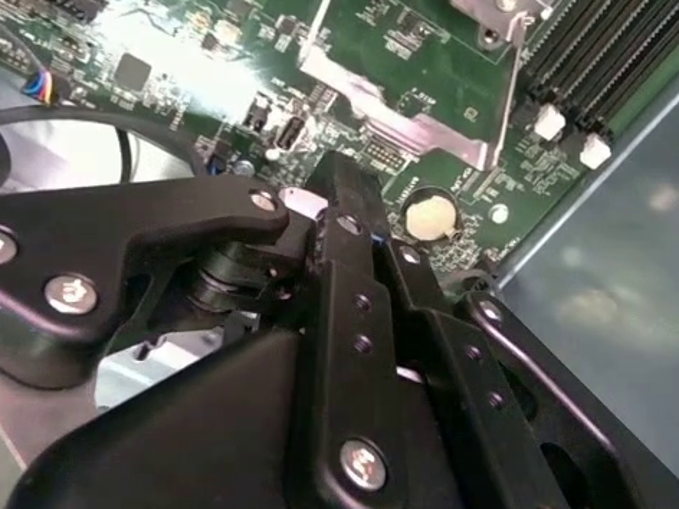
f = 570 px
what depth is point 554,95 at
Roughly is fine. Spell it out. one hundred ninety-four millimetres
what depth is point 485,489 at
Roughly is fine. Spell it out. seventy-seven millimetres
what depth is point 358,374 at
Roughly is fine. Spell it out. eighty millimetres
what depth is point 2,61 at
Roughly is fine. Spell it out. one hundred ninety-one millimetres
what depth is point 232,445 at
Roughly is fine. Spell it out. sixty-eight millimetres
